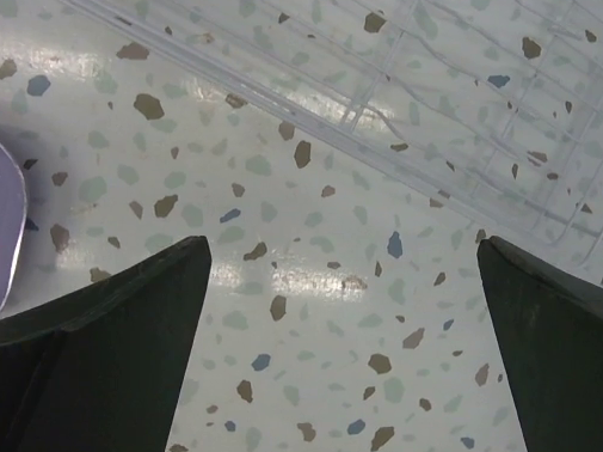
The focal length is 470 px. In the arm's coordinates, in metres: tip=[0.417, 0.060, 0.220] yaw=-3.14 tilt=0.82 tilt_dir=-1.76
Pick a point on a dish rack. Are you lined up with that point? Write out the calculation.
Dish rack: at (473, 41)
Where the gripper would land if it went straight down: (289, 187)
Gap right in the image: about 0.145 m
Gap up in the image: about 0.114 m
Image right, in the arm's axes = (cos(yaw), sin(yaw)) = (cos(-3.14), sin(-3.14)) = (-1.000, -0.002)
Image up, in the arm's axes = (-sin(yaw), cos(yaw)) = (0.002, -1.000)
Move = gap right * image right + gap up * image up = 0.145 * (-1.000, -0.002) + 0.114 * (0.002, -1.000) = (-0.145, -0.114) m
Goal = tip + move = (0.417, 0.060) + (-0.145, -0.114) = (0.272, -0.054) m
Distance to move = sqrt((-0.145)^2 + (-0.114)^2) = 0.184 m
Lined up (within 0.02 m)? 0.184 >= 0.02, so no
